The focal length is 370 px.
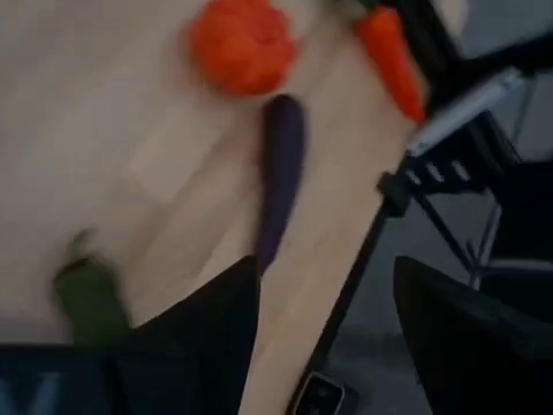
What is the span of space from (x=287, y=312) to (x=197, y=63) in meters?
0.232

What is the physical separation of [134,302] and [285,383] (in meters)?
0.166

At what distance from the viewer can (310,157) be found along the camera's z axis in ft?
1.223

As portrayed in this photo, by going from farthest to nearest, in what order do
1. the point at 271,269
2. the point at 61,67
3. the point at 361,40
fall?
the point at 361,40 → the point at 271,269 → the point at 61,67

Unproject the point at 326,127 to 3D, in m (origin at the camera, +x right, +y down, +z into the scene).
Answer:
(0.053, -0.083, 0.387)

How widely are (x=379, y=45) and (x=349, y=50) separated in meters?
0.035

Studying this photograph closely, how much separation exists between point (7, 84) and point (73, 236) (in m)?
0.098

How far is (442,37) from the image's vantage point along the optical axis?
1.633ft

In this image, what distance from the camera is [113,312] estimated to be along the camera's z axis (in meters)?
0.235

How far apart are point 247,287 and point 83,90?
22.8cm

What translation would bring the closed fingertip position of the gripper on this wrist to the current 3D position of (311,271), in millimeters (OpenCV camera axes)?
(19, 44, 262)

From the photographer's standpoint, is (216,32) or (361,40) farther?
(361,40)

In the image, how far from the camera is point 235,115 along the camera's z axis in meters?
0.323

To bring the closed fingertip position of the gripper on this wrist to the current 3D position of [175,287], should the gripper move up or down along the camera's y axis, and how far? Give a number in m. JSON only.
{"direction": "down", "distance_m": 0.041}

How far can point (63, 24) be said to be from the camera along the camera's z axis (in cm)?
24.8

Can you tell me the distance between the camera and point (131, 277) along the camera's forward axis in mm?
269

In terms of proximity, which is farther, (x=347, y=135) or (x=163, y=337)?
(x=347, y=135)

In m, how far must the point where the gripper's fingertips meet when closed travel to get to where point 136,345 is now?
0.062

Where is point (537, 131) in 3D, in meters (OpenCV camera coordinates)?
(2.159, -0.624, 2.947)

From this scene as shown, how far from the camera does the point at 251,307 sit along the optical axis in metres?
0.094

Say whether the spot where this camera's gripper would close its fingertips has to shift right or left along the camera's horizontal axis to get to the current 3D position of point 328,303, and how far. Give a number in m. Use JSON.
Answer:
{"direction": "right", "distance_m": 0.038}

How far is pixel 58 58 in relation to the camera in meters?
0.246

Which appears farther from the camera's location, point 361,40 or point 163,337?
point 361,40

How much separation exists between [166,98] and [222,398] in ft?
0.843

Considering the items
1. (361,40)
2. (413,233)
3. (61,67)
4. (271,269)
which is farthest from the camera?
(413,233)

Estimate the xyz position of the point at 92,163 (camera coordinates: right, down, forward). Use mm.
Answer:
(-123, -30, 257)

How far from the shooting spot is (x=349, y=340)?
1.303 ft
